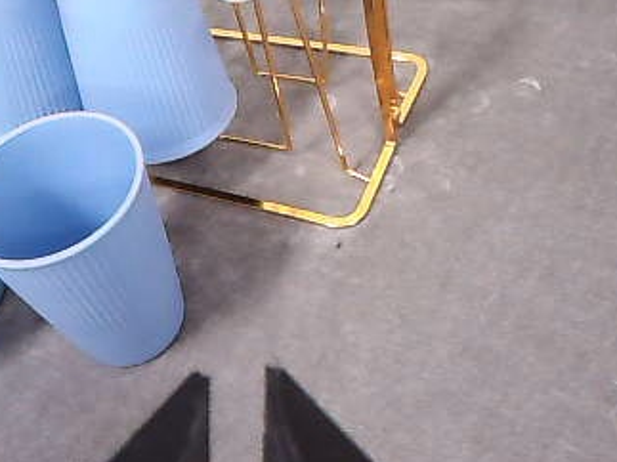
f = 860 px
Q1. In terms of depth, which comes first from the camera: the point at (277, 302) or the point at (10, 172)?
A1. point at (10, 172)

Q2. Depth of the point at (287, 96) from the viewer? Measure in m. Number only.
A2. 0.506

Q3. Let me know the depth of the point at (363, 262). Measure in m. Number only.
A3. 0.426

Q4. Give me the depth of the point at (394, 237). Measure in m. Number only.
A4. 0.431

